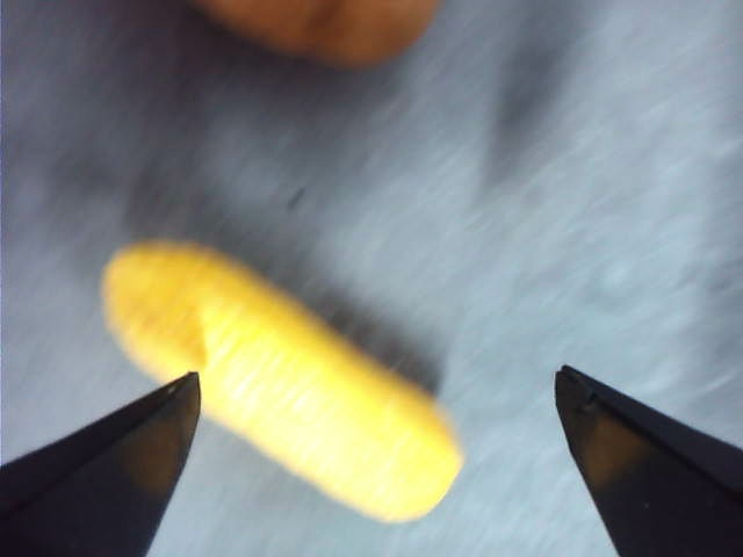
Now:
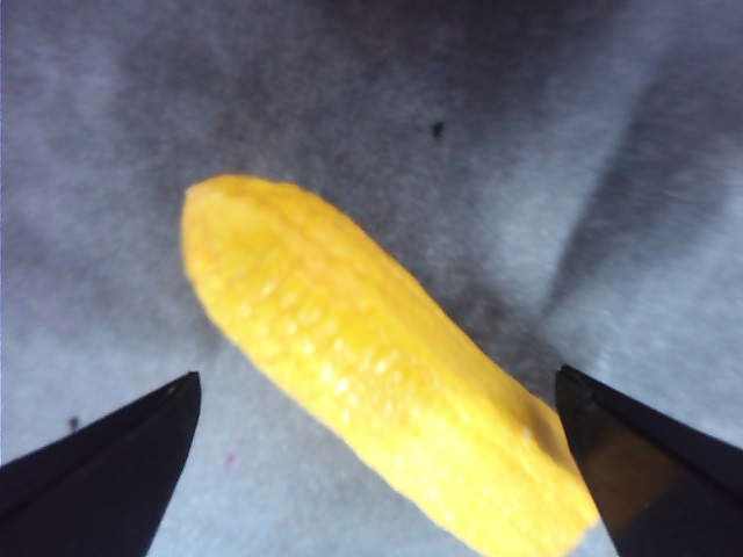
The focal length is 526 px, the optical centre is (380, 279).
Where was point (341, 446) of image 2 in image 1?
[258, 455]
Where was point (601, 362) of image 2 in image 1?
[453, 354]
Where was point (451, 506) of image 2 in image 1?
[339, 472]
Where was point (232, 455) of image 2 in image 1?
hidden
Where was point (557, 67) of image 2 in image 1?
[373, 146]
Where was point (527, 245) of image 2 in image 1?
[378, 272]
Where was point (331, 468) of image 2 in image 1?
[252, 475]
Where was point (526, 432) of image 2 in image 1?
[386, 407]
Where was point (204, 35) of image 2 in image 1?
[107, 151]
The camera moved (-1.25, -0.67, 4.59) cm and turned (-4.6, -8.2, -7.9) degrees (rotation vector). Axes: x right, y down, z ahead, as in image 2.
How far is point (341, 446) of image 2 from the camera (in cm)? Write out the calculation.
Same point in image 1: (258, 455)
Lens distortion: small
With the camera's turn undone = (258, 455) rotated by (4.6, 8.2, 7.9) degrees = (318, 393)
Parallax in y = 393 - 446 = -53 px
Pixels from centre = 393 - 279 = 114 px
Depth = (focal length · move down - pixels from centre · move ahead) / parallax = (526 · (-0.67) - 114 · 4.59) / (-53) = (-352.42 - 523.26) / (-53) = -875.68 / (-53) = 16.5 cm
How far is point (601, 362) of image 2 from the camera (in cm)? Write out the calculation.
Same point in image 1: (453, 354)
Lens distortion: small
With the camera's turn undone = (453, 354) rotated by (4.6, 8.2, 7.9) degrees = (522, 328)
Parallax in x = 522 - 601 = -79 px
Pixels from centre = 522 - 380 = 142 px
Depth = (focal length · move right - pixels from centre · move ahead) / parallax = (526 · (-1.25) - 142 · 4.59) / (-79) = (-657.5 - 651.78) / (-79) = -1309.28 / (-79) = 16.6 cm
